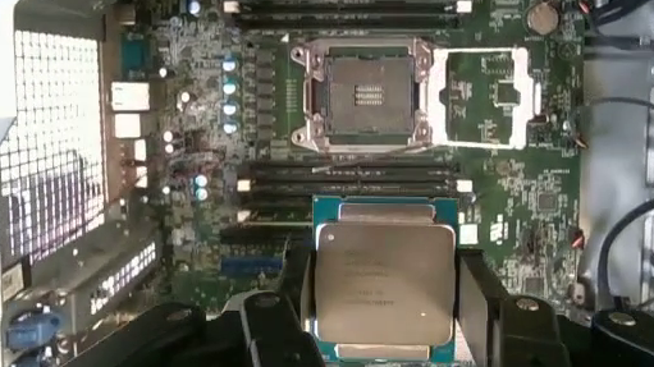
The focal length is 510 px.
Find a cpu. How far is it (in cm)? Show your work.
Location: (383, 283)
Edges: (381, 358), (383, 198)
Apparent size = √((383 − 381)² + (358 − 198)²) = 160 px
Real size ≈ 5.0 cm
Distance = focal length × real size / apparent size = 510 × 5.0 / 160 = 15.9 cm
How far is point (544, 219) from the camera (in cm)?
34.4
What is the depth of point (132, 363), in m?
0.087
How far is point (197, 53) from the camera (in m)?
0.338
